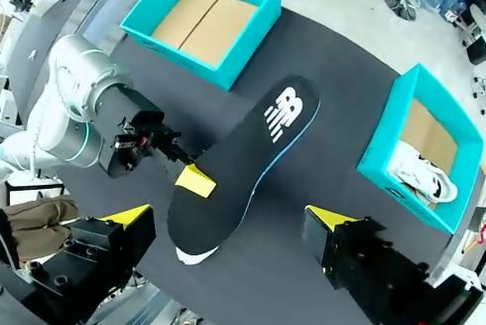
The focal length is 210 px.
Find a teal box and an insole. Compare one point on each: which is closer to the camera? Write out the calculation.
Teal box: pixel (400, 101), depth ≈ 37.6 cm
Insole: pixel (201, 222), depth ≈ 23.1 cm
Depths: 23.1 < 37.6
Closer: insole
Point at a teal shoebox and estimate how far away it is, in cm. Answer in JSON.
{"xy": [206, 15], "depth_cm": 59.5}
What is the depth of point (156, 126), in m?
0.246
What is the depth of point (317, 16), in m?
1.321
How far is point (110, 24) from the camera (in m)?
0.949
